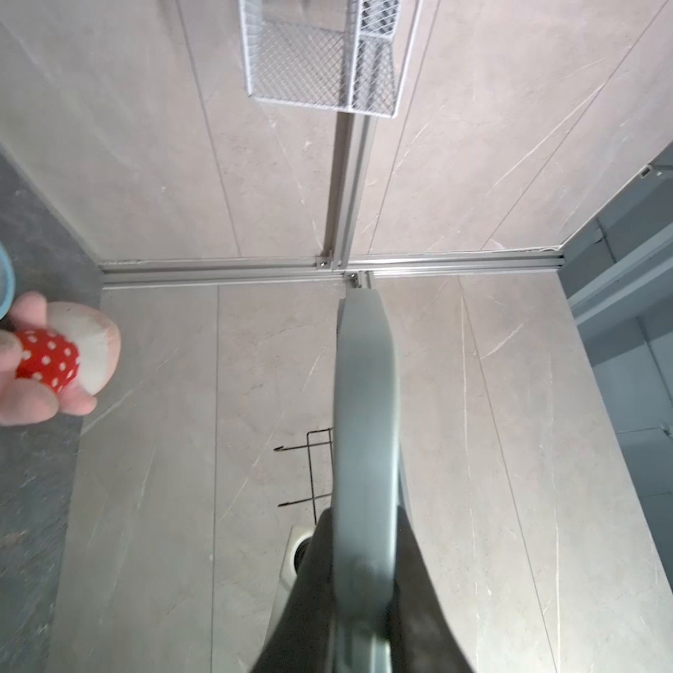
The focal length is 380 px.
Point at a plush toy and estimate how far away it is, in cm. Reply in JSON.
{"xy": [34, 372], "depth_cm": 37.2}
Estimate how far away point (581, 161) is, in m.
0.62
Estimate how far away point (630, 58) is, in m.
0.46
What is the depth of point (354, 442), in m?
0.07
